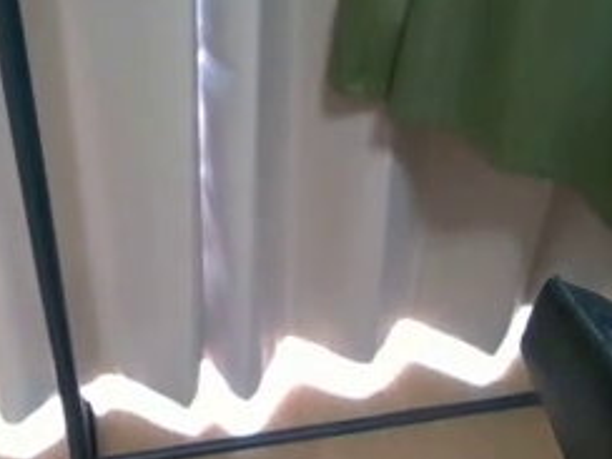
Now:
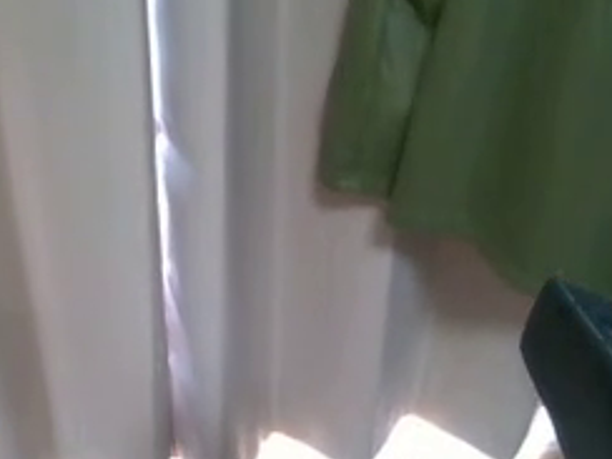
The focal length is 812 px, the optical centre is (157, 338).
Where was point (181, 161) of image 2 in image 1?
[220, 71]
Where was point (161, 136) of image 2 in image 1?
[202, 51]
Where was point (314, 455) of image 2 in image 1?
[324, 353]
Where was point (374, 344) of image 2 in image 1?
[376, 240]
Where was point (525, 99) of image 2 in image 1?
[499, 1]
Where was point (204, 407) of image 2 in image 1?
[232, 301]
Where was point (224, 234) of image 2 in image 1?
[253, 136]
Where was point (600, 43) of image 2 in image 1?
out of view
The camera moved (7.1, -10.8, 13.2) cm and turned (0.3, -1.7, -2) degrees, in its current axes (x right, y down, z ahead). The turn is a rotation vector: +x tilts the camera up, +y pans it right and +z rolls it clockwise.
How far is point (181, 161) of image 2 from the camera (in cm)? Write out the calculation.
In image 1: (220, 71)
Lens distortion: small
Without the rotation = (220, 71) rotated by (-0.3, 1.7, 2) degrees = (253, 78)
Disparity in y = 78 - 161 = -83 px
Pixels from centre = 78 - 338 = -260 px
Depth = (focal length * move down - pixels from centre * move ahead) / disparity = (812 * (-10.8) - (-260) * 13.2) / (-83) = (-8769.6 - (-3432)) / (-83) = -5337.6 / (-83) = 64.3 cm
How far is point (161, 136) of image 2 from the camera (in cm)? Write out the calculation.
In image 1: (202, 51)
Lens distortion: small
Without the rotation = (202, 51) rotated by (-0.3, 1.7, 2) degrees = (236, 57)
Disparity in y = 57 - 136 = -79 px
Pixels from centre = 57 - 338 = -281 px
Depth = (focal length * move down - pixels from centre * move ahead) / disparity = (812 * (-10.8) - (-281) * 13.2) / (-79) = (-8769.6 - (-3709.2)) / (-79) = -5060.4 / (-79) = 64.1 cm
